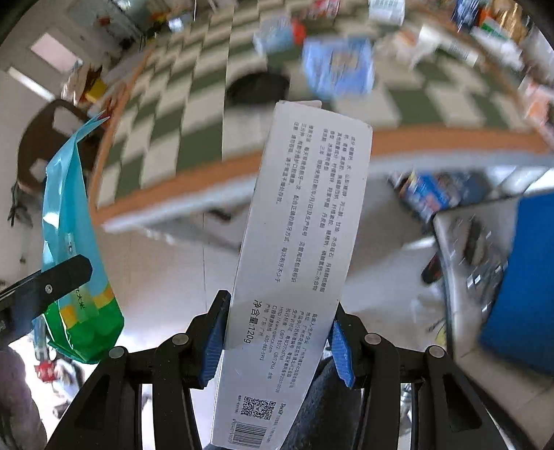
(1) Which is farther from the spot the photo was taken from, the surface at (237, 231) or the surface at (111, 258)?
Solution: the surface at (111, 258)
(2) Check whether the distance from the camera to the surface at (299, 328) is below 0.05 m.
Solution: nope
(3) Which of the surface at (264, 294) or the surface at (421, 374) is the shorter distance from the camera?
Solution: the surface at (421, 374)
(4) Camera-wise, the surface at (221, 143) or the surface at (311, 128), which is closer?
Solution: the surface at (311, 128)
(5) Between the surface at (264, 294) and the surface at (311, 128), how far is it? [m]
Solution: 0.077 m
